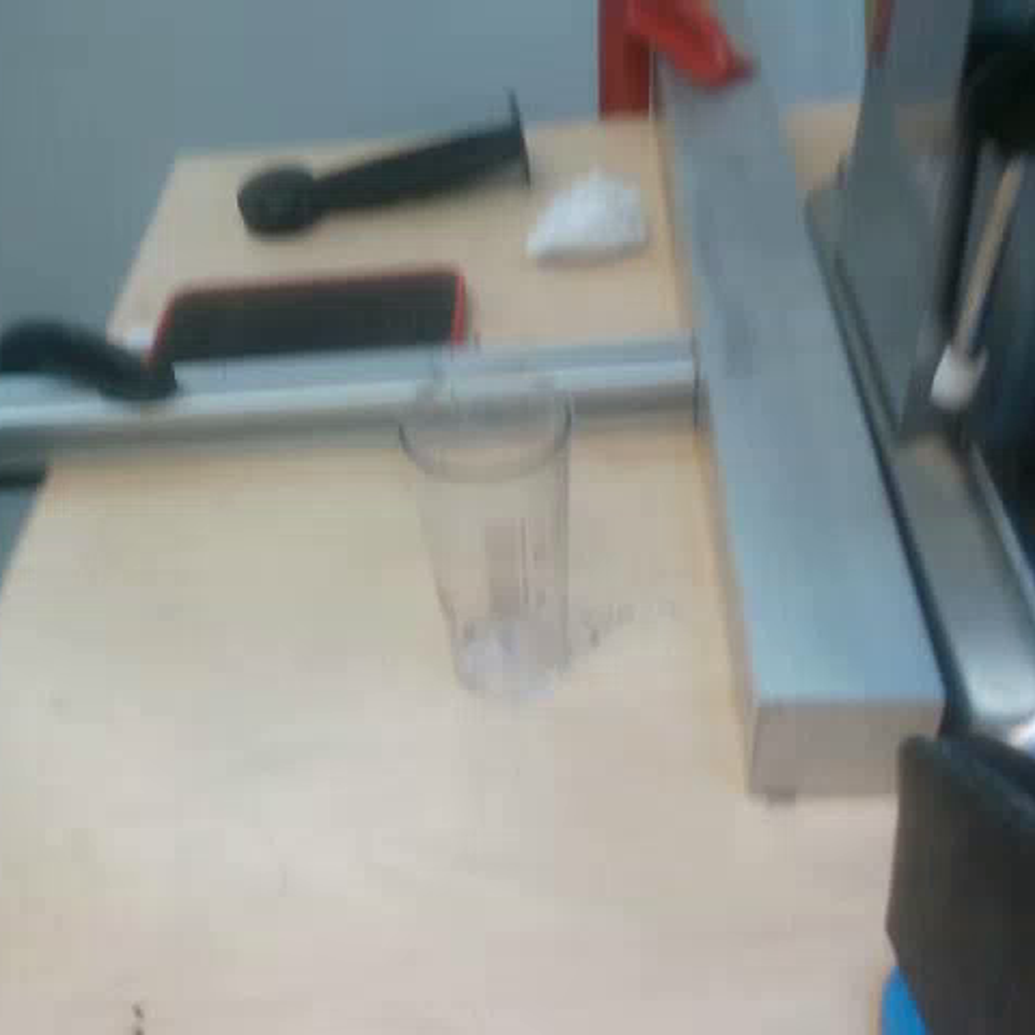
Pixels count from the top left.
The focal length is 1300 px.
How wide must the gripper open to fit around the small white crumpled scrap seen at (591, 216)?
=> Roughly 0.051 m.
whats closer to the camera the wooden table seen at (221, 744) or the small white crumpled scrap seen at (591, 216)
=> the wooden table
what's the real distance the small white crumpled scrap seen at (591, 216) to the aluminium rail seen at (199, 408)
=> approx 0.220 m
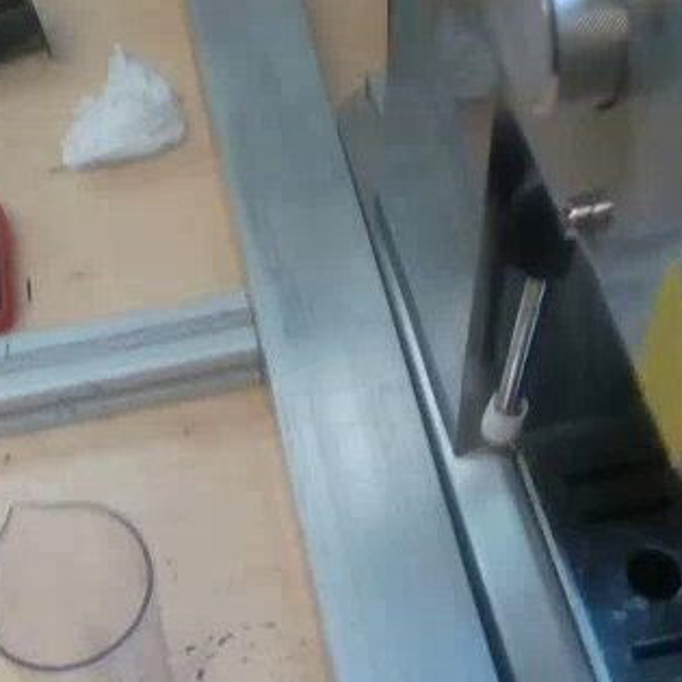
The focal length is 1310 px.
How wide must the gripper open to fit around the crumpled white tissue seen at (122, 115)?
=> Roughly 0.043 m.
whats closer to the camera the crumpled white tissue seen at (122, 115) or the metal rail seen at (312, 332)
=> the metal rail
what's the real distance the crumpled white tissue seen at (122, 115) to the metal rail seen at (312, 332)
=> approx 0.165 m
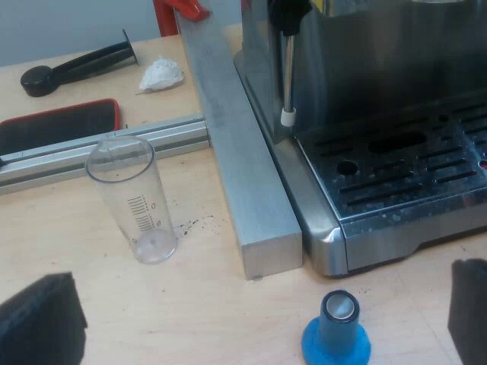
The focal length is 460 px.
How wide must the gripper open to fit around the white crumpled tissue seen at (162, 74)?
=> Roughly 0.051 m.
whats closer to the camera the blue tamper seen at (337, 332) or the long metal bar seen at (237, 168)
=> the blue tamper
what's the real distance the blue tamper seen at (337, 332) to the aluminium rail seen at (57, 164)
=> approx 0.349 m
